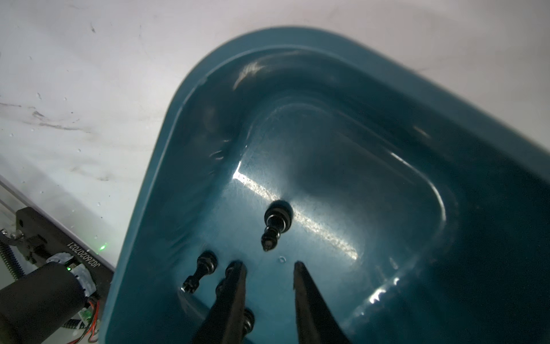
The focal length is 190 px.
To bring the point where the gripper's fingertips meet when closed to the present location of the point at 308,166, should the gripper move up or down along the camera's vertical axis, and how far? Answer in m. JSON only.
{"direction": "up", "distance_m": 0.048}

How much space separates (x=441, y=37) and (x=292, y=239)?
14.0 centimetres

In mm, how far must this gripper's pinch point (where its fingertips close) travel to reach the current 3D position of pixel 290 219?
47

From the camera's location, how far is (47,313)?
0.189 metres

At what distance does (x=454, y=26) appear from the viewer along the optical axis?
94 mm

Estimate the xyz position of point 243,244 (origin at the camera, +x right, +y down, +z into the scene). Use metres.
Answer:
(-0.020, 0.063, 0.157)

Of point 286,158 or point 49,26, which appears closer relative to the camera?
point 286,158

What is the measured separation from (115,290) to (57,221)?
0.199m

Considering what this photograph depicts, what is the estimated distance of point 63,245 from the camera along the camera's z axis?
218mm

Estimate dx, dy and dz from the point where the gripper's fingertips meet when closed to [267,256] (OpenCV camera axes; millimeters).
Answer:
(0, 20, 59)

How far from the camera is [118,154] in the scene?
17.4 centimetres

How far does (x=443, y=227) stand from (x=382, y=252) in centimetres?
3.6

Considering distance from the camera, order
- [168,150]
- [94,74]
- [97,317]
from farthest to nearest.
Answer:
[97,317] > [94,74] > [168,150]

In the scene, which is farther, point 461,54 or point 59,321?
point 59,321

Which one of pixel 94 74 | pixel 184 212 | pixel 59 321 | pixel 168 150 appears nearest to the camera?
pixel 168 150

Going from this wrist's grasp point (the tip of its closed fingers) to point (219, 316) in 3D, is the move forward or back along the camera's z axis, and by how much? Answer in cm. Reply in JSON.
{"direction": "back", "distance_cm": 3.2}

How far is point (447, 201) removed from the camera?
106 millimetres

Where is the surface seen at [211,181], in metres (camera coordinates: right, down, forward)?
(-0.040, 0.012, 0.135)

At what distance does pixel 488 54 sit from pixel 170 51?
0.183 meters

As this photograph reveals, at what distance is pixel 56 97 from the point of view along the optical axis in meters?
0.178

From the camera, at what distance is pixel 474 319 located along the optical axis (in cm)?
8.8

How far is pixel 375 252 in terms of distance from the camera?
12.8 centimetres

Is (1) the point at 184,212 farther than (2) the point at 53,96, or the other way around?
(2) the point at 53,96

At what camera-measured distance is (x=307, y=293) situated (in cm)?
7.1

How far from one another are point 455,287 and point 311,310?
0.092 m

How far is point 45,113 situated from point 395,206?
31.1 centimetres

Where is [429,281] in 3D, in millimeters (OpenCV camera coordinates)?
(96, 66, 114)
